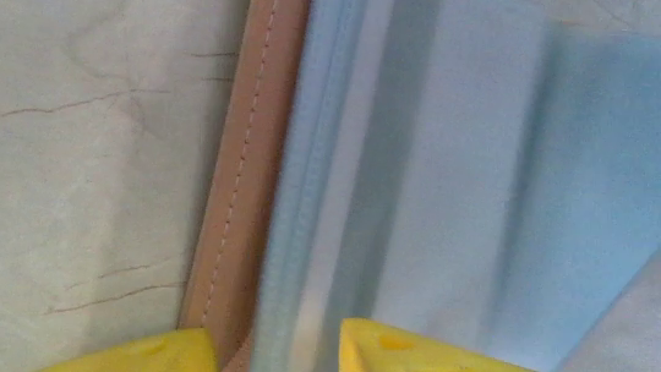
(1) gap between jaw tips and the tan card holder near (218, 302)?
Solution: 0.6 inches
